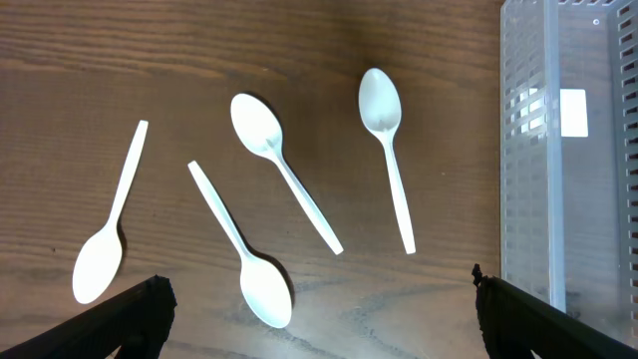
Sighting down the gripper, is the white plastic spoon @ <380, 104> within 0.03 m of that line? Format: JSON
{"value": false}
